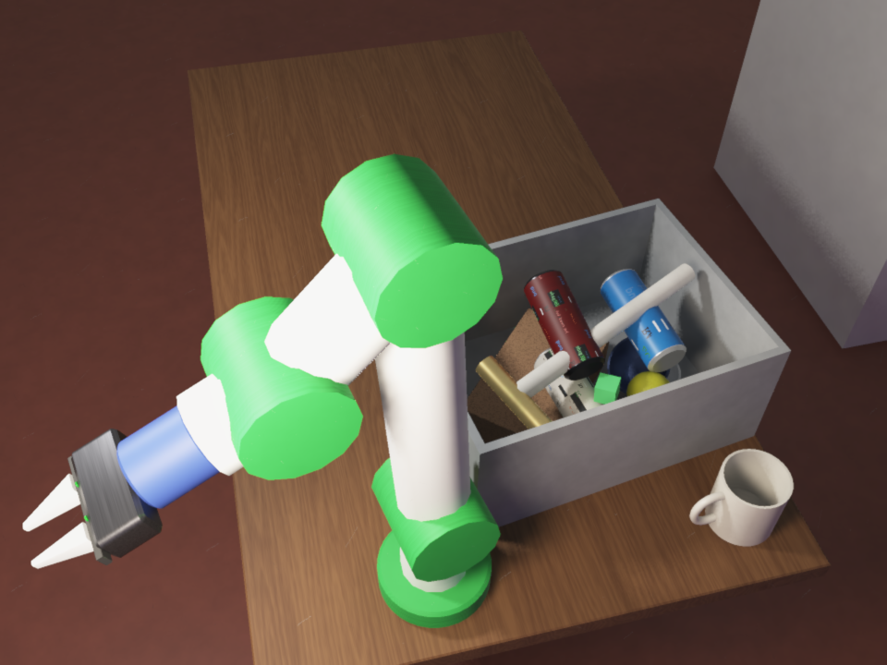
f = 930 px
camera-to-surface at <30, 618> distance ... 181 cm.
depth to the can at <649, 324> ... 115 cm.
sensor-to-hammer at <562, 358> distance ... 111 cm.
the cube at <606, 389> depth estimate ... 110 cm.
measured depth of the surface at <767, 418> ... 215 cm.
greater camera distance (the mug at <751, 486>, the surface at <318, 98>) ... The surface at <318, 98>.
point-to-point distance the can at <649, 324>–the cube at <606, 389> ... 11 cm.
line length the hammer at <562, 358> to the mug at <751, 486> ... 29 cm.
